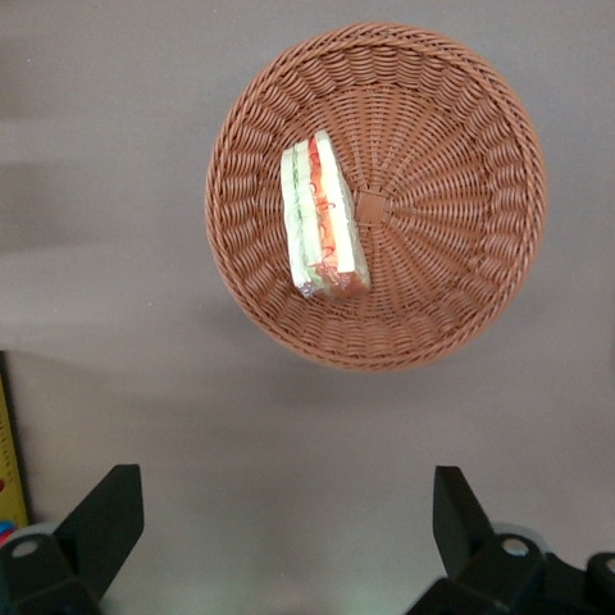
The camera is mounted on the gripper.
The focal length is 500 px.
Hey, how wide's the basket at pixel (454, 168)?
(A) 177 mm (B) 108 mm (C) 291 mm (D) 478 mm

(C)

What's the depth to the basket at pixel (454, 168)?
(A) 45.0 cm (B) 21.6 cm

(A)

